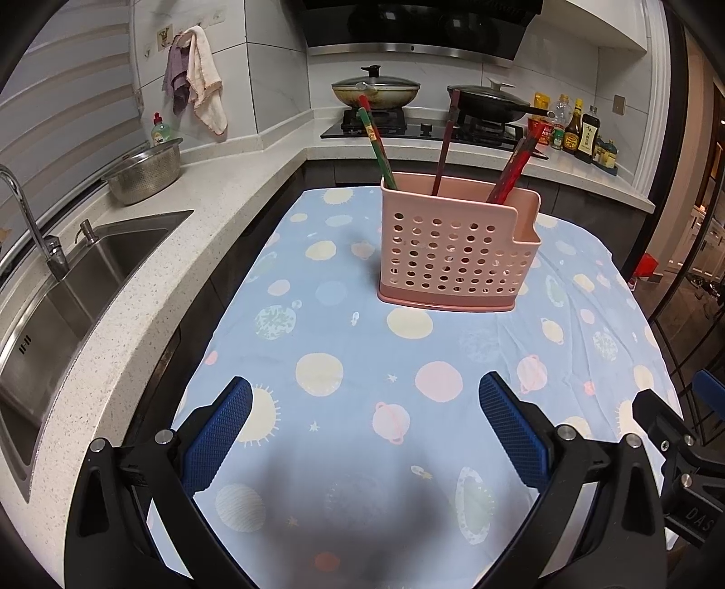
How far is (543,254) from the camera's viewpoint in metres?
0.41

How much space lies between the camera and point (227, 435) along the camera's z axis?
0.278 ft

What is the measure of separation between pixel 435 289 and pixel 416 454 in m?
0.18

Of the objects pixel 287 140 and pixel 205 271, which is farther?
pixel 287 140

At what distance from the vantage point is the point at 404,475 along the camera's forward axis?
0.653ft

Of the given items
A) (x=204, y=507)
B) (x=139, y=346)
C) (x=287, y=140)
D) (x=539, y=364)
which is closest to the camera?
(x=204, y=507)

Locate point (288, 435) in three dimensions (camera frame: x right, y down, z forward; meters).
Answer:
(-0.069, 0.129, 0.226)

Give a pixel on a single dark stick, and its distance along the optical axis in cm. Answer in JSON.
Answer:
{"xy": [447, 141], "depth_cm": 25.6}

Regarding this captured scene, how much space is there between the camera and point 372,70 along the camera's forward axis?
721 millimetres

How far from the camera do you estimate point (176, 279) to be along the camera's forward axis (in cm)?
29.3

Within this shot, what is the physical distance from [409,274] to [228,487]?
292 millimetres

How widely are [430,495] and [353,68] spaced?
1398 mm

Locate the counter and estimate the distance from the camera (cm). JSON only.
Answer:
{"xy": [344, 453], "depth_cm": 21.5}

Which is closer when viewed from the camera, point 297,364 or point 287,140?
point 297,364

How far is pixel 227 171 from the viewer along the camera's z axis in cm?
59.0

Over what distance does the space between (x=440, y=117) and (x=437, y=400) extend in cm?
123.5

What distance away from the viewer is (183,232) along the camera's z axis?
0.38 metres

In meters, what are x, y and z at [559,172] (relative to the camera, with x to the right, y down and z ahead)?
(0.594, -0.369, 0.631)

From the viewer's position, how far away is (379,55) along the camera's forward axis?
88.5cm
